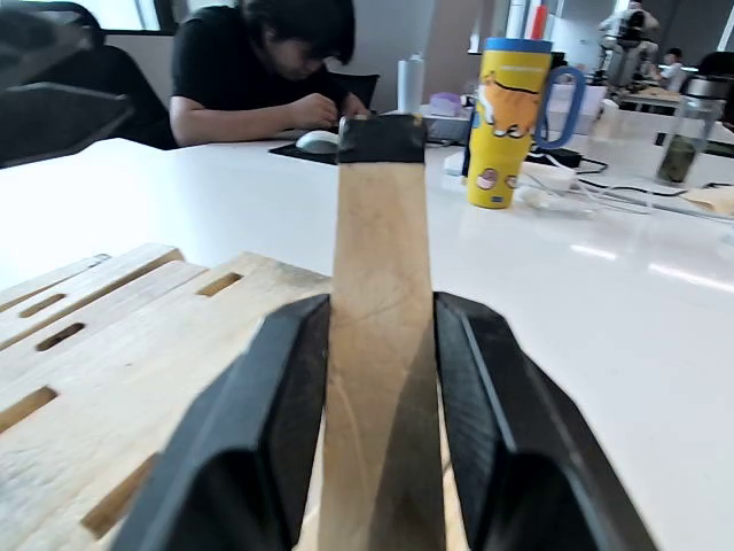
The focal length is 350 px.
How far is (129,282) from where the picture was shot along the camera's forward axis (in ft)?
0.91

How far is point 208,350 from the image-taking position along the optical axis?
0.22 meters

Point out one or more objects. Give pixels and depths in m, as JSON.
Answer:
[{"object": "crossbar", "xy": [379, 346], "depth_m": 0.093}]

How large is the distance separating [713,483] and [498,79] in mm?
443

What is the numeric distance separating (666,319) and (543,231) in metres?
0.19

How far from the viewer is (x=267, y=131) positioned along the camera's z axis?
82.3 cm

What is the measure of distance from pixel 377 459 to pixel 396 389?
17 millimetres

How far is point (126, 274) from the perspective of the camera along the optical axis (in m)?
0.29

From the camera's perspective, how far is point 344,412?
0.09 meters

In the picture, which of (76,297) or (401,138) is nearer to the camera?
(401,138)

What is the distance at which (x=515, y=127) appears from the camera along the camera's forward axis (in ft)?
1.48

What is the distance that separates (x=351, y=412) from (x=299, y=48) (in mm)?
975

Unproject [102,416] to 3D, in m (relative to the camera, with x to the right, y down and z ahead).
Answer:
(-0.136, 0.062, 0.175)

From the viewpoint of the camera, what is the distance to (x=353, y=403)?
88 millimetres

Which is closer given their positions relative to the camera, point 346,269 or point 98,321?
point 346,269

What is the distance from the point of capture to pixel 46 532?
131 millimetres

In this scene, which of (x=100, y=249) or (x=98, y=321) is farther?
(x=100, y=249)

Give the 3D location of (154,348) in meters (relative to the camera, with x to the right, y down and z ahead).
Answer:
(-0.135, 0.034, 0.216)
